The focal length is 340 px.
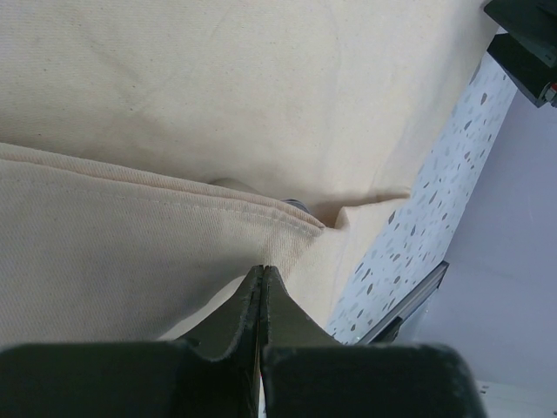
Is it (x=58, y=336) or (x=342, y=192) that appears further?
(x=342, y=192)

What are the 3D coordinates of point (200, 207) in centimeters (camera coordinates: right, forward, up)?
(-3.2, 12.9, 0.2)

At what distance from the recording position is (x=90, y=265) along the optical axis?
117mm

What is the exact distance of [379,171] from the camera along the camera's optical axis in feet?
1.004

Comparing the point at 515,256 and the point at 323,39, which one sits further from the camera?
the point at 515,256

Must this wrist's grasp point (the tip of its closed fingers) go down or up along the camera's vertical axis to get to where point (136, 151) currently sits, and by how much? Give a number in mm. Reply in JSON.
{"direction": "up", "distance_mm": 50}

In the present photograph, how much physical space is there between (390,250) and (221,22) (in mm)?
369

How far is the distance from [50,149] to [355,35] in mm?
172

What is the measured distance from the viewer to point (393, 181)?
0.340 metres

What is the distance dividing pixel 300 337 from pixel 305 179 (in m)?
0.167

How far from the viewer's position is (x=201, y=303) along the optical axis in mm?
151

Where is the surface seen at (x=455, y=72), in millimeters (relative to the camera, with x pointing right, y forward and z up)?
(166, 325, 134)

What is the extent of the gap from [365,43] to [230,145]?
0.368ft

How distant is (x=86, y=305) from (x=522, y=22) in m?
0.361

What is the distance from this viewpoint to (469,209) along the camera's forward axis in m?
0.670

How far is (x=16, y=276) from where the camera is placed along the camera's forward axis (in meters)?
0.105

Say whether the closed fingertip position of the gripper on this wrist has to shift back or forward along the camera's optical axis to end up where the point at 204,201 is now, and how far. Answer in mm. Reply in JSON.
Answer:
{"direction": "back", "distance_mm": 20}

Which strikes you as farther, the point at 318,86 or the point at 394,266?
the point at 394,266

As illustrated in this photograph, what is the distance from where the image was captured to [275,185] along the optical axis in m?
0.214

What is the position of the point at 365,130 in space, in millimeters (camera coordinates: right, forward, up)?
(62, 258, 62)

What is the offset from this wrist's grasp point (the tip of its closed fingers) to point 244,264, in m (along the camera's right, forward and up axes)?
(-0.010, 0.005, 0.001)

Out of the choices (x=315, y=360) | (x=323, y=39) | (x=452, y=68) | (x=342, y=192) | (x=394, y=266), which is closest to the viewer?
(x=315, y=360)

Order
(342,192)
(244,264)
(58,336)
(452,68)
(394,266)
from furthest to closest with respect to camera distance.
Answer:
(394,266) → (452,68) → (342,192) → (244,264) → (58,336)

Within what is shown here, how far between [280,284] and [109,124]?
0.089 m

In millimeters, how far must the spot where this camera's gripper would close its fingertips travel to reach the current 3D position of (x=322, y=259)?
56

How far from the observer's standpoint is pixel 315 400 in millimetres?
30

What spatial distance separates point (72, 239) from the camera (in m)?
0.111
